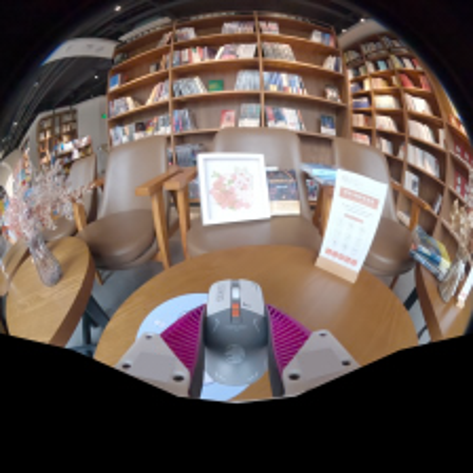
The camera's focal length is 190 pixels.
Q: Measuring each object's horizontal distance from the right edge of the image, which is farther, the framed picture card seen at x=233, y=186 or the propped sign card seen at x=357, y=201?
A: The framed picture card.
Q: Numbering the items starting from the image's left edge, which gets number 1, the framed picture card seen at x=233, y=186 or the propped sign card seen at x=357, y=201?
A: The framed picture card.
